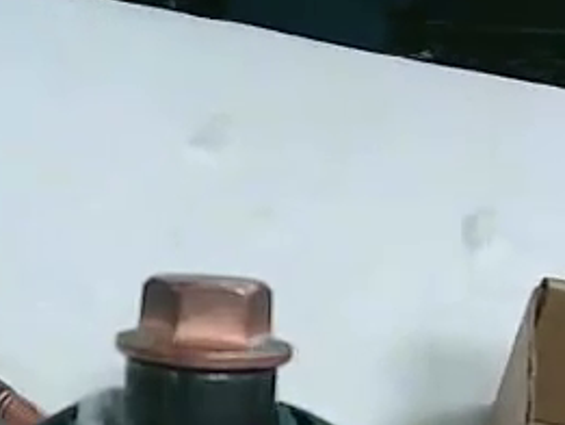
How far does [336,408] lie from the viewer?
0.981ft

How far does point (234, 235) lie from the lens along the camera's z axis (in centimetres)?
36.4

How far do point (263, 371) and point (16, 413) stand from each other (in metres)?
0.174

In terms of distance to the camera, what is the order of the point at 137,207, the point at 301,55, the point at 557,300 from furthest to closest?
the point at 301,55
the point at 137,207
the point at 557,300

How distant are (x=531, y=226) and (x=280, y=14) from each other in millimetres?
252

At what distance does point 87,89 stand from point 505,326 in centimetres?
21.6

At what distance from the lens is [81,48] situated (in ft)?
1.556

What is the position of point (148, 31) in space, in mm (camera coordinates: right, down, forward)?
(-68, -92, 497)

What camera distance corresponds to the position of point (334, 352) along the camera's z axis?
0.319 meters

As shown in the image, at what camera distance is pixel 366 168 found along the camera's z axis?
16.49 inches

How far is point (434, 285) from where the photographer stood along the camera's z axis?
357 mm

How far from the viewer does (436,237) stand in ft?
1.254

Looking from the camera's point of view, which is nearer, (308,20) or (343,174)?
(343,174)

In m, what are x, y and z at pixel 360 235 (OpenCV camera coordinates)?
(0.030, 0.009, 0.376)

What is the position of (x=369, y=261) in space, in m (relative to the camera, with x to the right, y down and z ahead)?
(0.032, 0.018, 0.364)

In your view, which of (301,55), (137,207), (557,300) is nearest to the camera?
(557,300)

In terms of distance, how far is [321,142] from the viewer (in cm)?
43.2

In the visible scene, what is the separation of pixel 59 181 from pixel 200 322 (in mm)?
271

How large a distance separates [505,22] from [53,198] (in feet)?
1.448

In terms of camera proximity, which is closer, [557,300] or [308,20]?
[557,300]

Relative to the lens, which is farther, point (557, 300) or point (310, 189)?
point (310, 189)

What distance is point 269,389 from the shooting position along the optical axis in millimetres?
122
